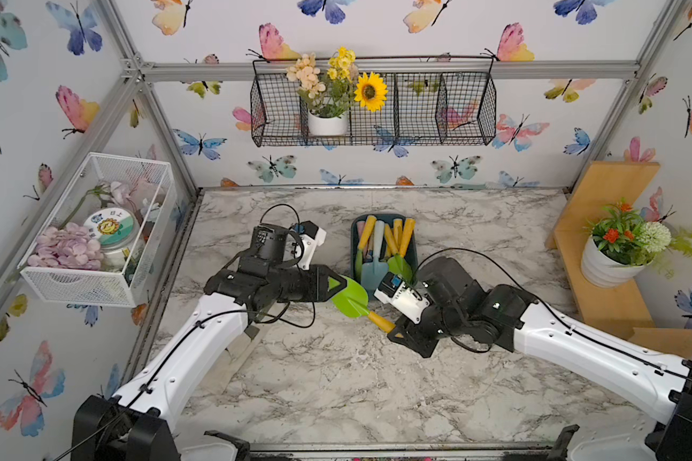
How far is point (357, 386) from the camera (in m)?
0.862
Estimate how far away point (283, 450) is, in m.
0.791
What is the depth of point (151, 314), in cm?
102.3
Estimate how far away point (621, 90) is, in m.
0.998
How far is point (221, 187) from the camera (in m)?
1.262
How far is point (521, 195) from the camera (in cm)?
122.1
